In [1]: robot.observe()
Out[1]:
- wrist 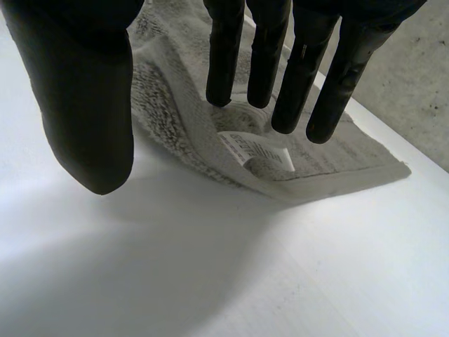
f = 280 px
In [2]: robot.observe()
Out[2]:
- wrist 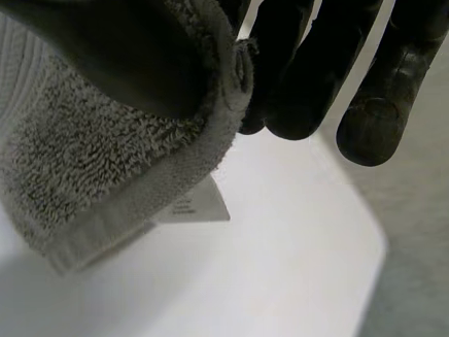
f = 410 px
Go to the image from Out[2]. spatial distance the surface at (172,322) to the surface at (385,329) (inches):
26
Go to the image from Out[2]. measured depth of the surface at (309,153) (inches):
28
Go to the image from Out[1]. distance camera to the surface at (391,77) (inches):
22
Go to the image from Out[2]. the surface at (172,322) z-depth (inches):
13
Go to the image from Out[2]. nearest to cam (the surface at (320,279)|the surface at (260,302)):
surface at (260,302)
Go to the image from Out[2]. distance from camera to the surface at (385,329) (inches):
33
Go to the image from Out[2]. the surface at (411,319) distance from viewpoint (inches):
31
